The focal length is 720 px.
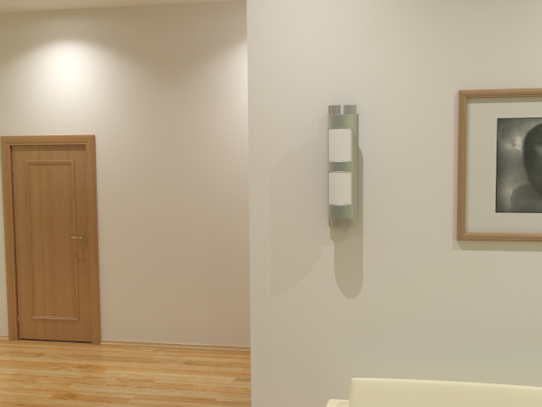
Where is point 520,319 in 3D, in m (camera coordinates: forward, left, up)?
(3.32, -1.17, -0.54)

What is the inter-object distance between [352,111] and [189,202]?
3830 mm

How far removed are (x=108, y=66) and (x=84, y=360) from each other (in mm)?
2845

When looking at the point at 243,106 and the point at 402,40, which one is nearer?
the point at 402,40

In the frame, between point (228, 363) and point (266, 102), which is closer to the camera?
point (266, 102)

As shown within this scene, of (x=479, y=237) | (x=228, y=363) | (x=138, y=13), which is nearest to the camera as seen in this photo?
(x=479, y=237)

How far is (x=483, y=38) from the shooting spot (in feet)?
10.8

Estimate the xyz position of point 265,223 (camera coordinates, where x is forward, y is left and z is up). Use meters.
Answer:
(3.57, 0.03, -0.10)

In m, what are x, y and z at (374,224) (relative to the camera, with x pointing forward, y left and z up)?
(3.45, -0.50, -0.10)

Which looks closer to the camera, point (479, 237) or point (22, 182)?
point (479, 237)

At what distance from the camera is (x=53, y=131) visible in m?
7.30

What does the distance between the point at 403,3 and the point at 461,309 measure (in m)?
1.46

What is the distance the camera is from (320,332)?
3539mm

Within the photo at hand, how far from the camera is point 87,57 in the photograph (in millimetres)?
7165

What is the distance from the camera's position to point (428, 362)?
11.3 ft

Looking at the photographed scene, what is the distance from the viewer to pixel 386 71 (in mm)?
3391

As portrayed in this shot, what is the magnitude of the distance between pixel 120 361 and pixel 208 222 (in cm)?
154

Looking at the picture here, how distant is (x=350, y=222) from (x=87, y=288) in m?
4.56

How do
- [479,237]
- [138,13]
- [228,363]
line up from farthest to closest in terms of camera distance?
[138,13]
[228,363]
[479,237]

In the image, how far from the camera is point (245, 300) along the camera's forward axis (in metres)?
6.96

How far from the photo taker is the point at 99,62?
23.4 feet

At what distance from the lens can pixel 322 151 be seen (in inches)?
137

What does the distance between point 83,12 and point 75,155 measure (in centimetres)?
140
